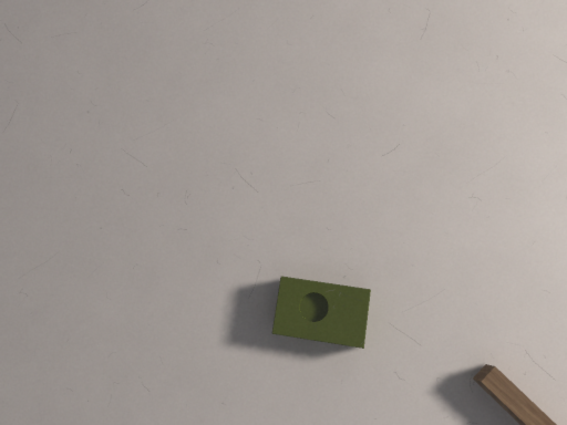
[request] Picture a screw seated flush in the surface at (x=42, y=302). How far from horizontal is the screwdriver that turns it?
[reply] 90 deg.
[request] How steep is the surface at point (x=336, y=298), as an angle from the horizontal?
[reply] 0 deg.
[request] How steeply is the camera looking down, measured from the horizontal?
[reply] 77 deg.
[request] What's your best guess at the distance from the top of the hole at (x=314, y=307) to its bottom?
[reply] 0.6 cm.
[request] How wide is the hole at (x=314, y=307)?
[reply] 2.1 cm.
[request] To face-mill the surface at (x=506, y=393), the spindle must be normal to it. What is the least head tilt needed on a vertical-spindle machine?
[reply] 0 deg.
